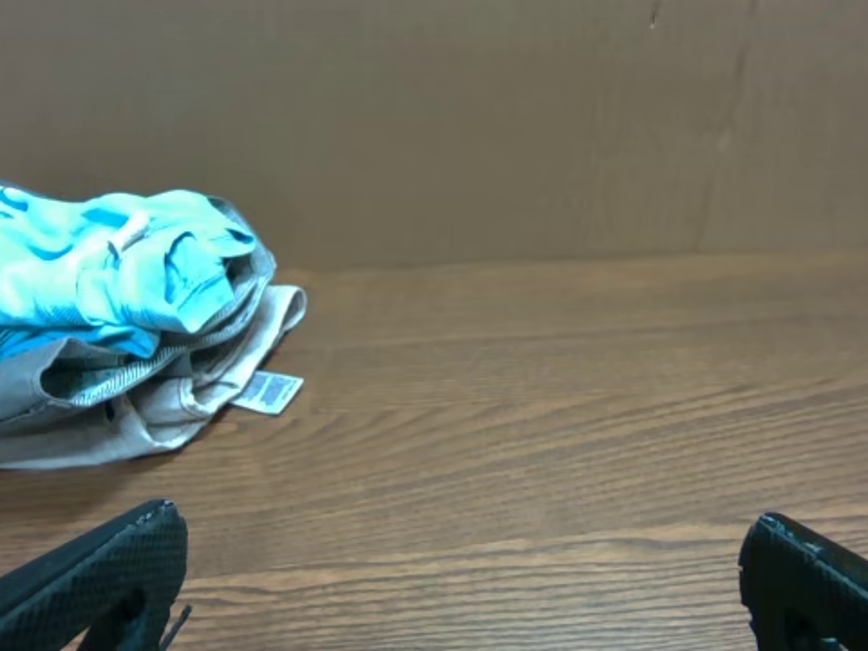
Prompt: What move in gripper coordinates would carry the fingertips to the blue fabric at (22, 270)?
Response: It's 245 mm to the left, 41 mm down and 229 mm forward.

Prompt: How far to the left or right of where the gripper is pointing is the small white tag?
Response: 140 mm to the left, approximately.

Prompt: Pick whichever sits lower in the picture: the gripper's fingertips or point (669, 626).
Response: Point (669, 626) is lower in the picture.

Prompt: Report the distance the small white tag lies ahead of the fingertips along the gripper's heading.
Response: Estimated 275 mm.

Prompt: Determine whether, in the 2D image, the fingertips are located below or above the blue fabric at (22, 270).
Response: In the 2D image, the fingertips are below the blue fabric at (22, 270).

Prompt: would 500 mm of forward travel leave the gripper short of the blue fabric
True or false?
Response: False.

